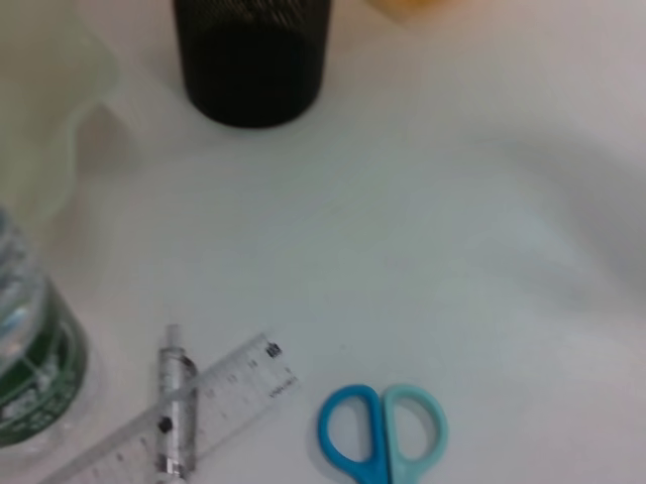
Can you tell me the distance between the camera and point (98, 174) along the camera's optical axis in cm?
30.9

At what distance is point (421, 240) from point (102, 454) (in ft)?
0.56

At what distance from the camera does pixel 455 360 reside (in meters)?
0.27

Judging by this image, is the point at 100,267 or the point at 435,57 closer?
the point at 100,267

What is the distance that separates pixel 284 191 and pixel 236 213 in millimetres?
27

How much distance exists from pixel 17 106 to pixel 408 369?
0.24 metres

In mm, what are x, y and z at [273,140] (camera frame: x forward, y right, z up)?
(327, -23, 56)

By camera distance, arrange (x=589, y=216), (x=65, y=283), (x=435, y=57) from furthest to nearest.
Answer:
1. (x=435, y=57)
2. (x=589, y=216)
3. (x=65, y=283)

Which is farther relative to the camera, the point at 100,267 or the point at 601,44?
the point at 601,44

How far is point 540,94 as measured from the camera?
14.02 inches

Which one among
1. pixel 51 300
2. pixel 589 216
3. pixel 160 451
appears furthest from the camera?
pixel 589 216

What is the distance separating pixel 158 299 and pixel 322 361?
7.9cm

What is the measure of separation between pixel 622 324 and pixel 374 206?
0.416 feet

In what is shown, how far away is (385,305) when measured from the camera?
283mm

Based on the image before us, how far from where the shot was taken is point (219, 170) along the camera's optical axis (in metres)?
0.32

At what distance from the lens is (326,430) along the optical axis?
0.25 m

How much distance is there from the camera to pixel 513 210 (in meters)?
0.31

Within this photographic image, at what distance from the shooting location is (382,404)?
0.26m

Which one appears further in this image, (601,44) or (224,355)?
(601,44)

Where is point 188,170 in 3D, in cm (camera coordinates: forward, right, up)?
(31.4, -6.5, 3.8)

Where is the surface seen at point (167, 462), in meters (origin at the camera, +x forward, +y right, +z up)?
(0.241, -0.058, -0.085)

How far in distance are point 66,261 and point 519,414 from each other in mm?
212

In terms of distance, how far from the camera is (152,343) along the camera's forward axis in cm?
26.7
